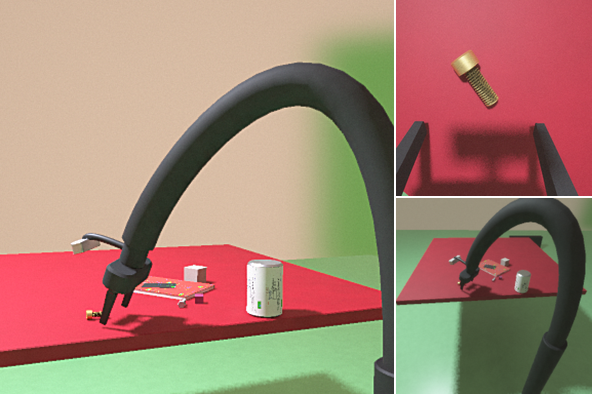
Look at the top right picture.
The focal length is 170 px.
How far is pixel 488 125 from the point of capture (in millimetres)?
147

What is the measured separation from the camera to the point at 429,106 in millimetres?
137

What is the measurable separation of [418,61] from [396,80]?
0.023 metres

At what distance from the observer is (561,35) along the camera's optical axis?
0.444 ft

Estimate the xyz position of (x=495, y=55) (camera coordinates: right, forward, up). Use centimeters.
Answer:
(0.1, 13.3, 3.3)

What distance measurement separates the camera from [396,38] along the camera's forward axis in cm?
12.2

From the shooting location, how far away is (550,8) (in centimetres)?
12.9

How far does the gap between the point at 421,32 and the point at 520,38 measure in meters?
0.074

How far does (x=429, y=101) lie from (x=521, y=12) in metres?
0.099

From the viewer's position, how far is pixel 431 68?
130 mm

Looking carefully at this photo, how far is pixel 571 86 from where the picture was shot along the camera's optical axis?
14.7cm

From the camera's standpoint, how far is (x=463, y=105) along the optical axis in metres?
0.140

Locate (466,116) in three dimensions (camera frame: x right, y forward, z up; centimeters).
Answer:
(-2.3, 14.3, -1.6)

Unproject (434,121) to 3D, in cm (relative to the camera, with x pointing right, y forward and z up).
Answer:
(-5.0, 14.1, -2.0)

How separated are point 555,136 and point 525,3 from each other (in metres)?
0.115

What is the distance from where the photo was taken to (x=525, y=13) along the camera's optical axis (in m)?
0.128
